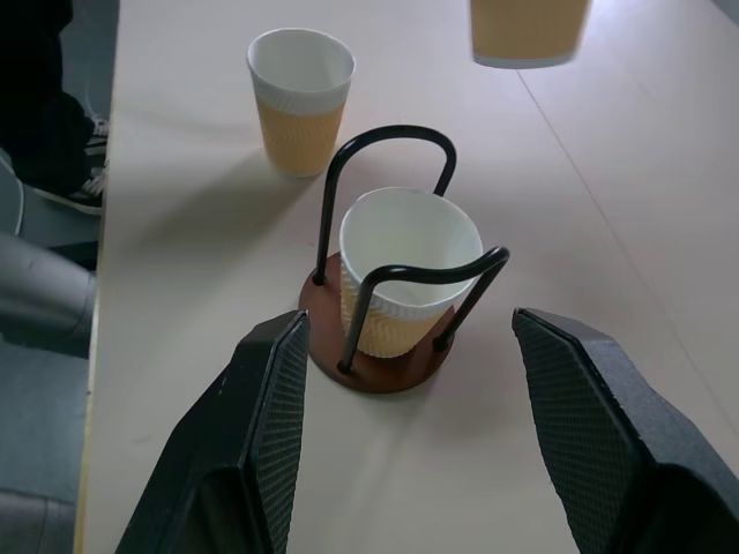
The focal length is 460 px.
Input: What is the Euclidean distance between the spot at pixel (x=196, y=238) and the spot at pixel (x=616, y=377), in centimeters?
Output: 30.1 centimeters
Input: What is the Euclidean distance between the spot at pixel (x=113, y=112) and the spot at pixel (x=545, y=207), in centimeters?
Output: 36.9 centimeters
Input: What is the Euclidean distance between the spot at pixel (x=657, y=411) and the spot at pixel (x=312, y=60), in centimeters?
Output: 33.9 centimeters
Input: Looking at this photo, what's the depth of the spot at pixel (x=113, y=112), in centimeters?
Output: 37.1 centimeters
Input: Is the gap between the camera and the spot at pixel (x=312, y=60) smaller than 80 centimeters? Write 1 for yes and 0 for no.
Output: 1
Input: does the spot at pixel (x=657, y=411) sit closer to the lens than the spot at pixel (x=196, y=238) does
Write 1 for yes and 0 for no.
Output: 1
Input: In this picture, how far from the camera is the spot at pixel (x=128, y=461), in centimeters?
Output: 24.7 centimeters
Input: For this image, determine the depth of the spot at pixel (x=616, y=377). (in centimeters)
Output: 7.0 centimeters
